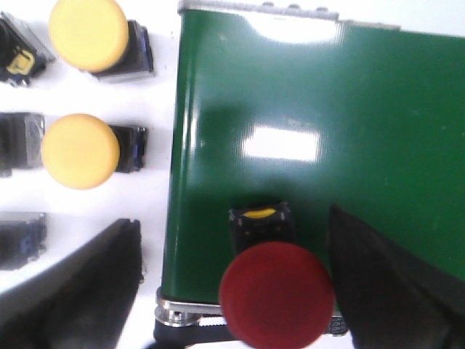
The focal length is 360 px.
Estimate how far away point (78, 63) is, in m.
0.18
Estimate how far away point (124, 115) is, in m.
0.25
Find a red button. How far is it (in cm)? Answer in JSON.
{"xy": [276, 294], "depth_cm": 11.7}
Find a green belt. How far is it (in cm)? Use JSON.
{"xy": [327, 109], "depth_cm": 18.6}
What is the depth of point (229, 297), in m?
0.12
